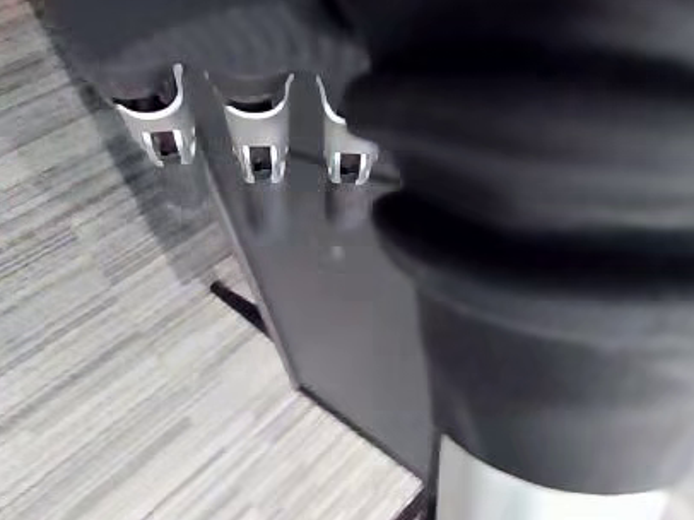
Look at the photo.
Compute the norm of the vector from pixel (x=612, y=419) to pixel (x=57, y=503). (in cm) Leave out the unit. 92.0
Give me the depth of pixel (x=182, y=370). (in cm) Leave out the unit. 83.9
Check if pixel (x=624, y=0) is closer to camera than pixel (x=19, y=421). Yes
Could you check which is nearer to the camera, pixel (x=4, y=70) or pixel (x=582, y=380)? pixel (x=582, y=380)
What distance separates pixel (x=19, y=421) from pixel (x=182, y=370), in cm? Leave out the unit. 23.6
